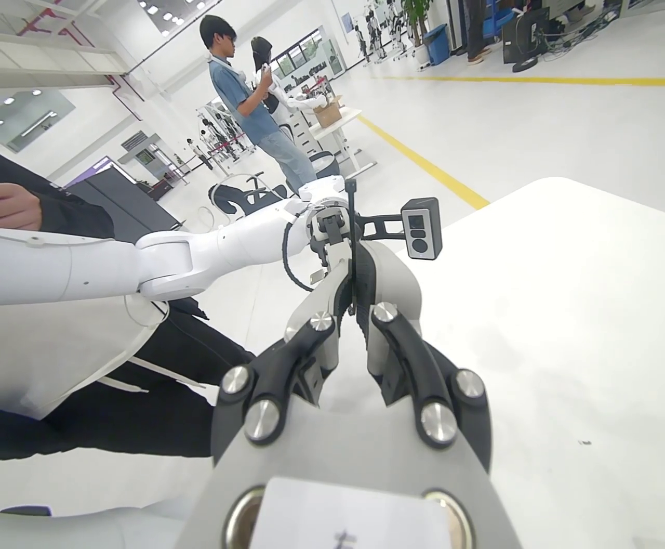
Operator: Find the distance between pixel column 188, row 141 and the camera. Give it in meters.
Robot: 5.437m.
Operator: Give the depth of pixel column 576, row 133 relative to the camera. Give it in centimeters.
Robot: 167.6cm.
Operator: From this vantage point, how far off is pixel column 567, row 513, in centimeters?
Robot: 26.1cm.
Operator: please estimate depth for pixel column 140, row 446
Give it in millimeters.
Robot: 607mm.
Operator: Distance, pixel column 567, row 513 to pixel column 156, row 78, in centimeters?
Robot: 800.1cm.
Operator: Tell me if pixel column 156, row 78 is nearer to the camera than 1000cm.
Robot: Yes.
